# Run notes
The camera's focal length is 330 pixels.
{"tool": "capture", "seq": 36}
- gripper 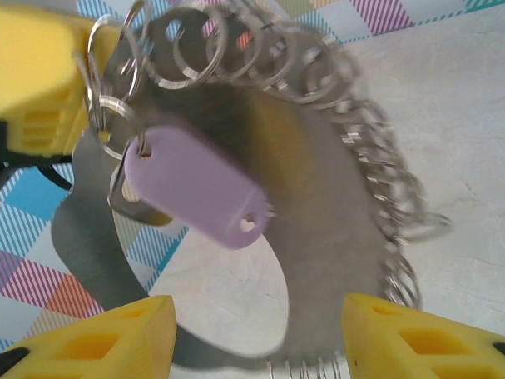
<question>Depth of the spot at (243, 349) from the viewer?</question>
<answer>In this image, the depth of the spot at (243, 349) is roughly 43.4 centimeters.</answer>
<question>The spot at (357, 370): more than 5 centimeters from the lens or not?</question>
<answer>yes</answer>
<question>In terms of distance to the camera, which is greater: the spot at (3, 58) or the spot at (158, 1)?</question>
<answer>Of the spot at (3, 58) and the spot at (158, 1), the more distant from the viewpoint is the spot at (158, 1).</answer>
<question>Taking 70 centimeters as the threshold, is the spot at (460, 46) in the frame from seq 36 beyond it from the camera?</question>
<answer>no</answer>
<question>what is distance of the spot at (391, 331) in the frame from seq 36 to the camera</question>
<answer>The depth of the spot at (391, 331) in the frame from seq 36 is 6.8 centimeters.</answer>
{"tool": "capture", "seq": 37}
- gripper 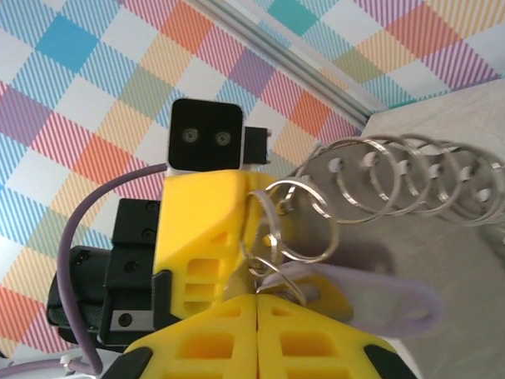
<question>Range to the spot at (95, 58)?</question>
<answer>The camera sees the spot at (95, 58) at a depth of 67.1 centimeters.</answer>
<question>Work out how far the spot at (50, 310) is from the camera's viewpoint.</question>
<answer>The estimated depth of the spot at (50, 310) from the camera is 20.2 centimeters.</answer>
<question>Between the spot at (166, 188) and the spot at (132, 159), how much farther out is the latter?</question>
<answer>From the viewpoint, the spot at (132, 159) is farther than the spot at (166, 188) by approximately 58.7 centimeters.</answer>
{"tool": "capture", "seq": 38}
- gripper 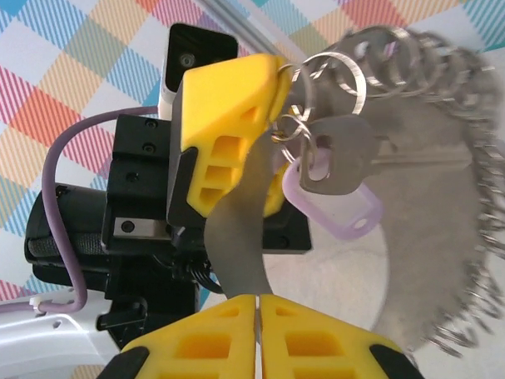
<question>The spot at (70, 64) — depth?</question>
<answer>The spot at (70, 64) is at a depth of 63.7 centimeters.</answer>
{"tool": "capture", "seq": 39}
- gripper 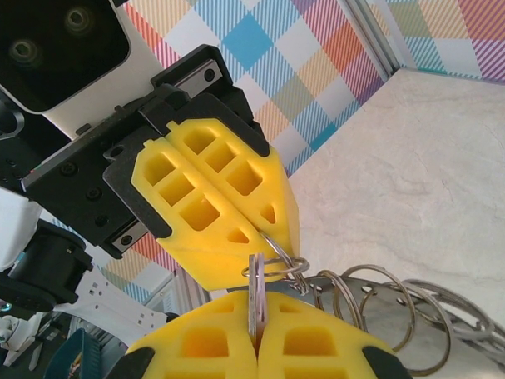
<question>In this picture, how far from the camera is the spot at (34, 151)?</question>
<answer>From the lens, the spot at (34, 151) is about 20.2 centimeters away.</answer>
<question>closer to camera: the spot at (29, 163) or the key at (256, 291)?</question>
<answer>Looking at the spot at (29, 163) and the key at (256, 291), the camera sits closer to the key at (256, 291).</answer>
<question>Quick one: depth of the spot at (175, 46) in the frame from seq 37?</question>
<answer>The distance from the camera to the spot at (175, 46) in the frame from seq 37 is 71.6 centimeters.</answer>
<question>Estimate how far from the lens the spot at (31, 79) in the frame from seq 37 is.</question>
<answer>The depth of the spot at (31, 79) in the frame from seq 37 is 63.9 centimeters.</answer>
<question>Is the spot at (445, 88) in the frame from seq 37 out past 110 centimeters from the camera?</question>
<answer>no</answer>
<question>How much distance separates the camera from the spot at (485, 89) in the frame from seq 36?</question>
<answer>The spot at (485, 89) in the frame from seq 36 sits 36.5 centimeters from the camera.</answer>
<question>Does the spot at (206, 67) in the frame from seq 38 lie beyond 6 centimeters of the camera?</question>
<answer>yes</answer>
